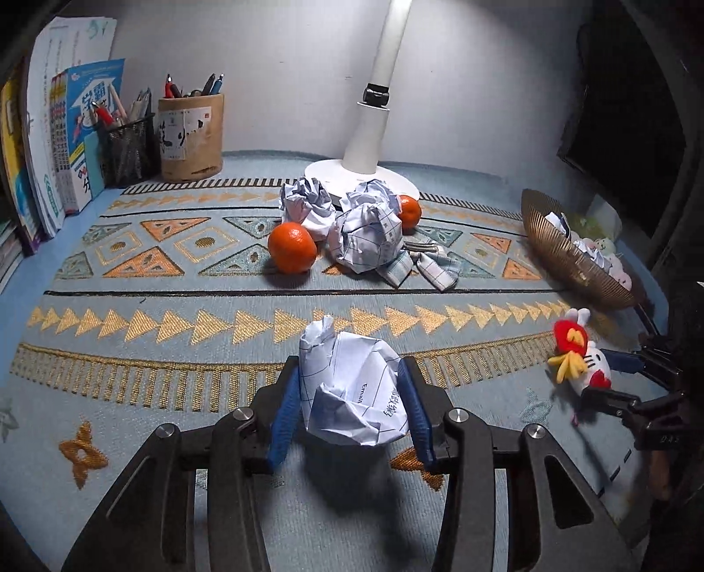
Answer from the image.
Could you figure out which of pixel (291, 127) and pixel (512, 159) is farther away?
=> pixel (512, 159)
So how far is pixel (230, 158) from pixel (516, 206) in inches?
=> 22.3
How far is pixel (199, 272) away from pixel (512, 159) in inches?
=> 23.6
